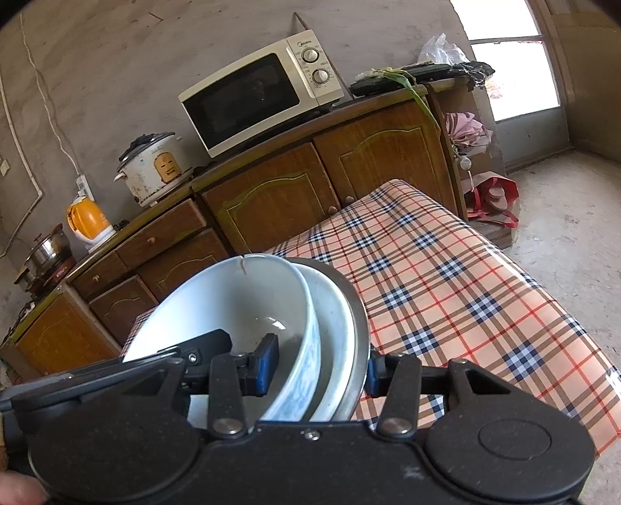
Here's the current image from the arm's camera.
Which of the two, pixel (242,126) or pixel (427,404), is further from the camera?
pixel (242,126)
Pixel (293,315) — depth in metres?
0.143
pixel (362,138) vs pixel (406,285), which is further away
pixel (362,138)
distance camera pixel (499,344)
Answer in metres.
0.284
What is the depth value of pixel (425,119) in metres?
0.708
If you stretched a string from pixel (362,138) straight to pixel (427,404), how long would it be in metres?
0.696
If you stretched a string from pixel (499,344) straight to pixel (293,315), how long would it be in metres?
0.278
